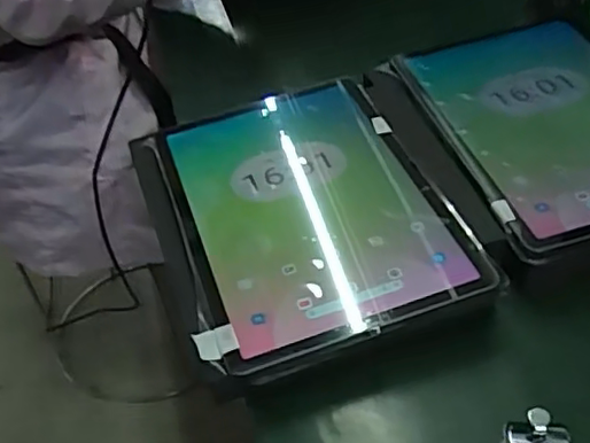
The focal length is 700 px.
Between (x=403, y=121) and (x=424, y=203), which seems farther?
(x=403, y=121)

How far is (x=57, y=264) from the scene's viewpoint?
3.351ft

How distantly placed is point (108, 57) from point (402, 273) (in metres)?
0.66

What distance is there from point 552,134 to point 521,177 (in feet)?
0.18

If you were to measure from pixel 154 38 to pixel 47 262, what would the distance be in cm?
35.2

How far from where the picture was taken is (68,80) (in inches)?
37.10

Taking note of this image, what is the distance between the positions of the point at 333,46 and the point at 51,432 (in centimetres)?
95.4

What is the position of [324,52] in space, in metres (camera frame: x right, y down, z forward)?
(0.042, -0.222, 0.969)

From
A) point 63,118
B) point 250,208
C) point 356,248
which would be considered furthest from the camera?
point 63,118

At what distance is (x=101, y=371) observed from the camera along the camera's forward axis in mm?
1415

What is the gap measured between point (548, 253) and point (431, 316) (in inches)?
3.54

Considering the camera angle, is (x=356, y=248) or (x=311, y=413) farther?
(x=356, y=248)

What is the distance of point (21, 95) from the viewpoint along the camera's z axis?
0.95 metres

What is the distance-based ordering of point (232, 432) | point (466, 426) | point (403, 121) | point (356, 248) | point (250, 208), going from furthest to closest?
1. point (232, 432)
2. point (403, 121)
3. point (250, 208)
4. point (356, 248)
5. point (466, 426)

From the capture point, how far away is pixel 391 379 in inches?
16.42

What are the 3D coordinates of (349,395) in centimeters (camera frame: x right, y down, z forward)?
(3.3, 10.5, 40.9)

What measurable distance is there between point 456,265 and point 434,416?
3.58 inches

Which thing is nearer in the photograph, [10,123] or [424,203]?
[424,203]

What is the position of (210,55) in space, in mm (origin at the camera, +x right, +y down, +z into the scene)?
(-105, -208, 937)

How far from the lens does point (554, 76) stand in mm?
567

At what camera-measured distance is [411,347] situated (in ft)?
1.40

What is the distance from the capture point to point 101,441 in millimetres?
1395

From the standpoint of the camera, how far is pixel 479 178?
0.48m
